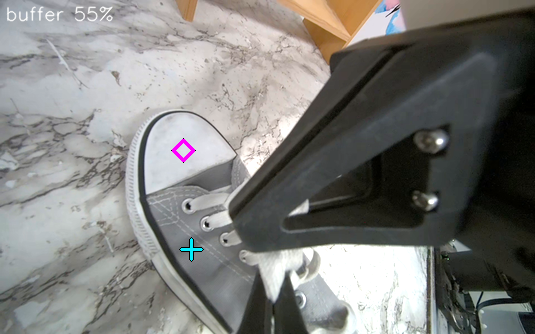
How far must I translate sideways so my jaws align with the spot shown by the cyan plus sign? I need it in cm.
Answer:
left 5.0cm
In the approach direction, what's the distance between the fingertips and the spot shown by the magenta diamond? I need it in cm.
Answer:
5.6cm
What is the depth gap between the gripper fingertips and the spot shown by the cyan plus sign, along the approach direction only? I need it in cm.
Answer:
2.2cm
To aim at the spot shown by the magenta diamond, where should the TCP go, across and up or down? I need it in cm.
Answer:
left 5.9cm, then up 4.2cm
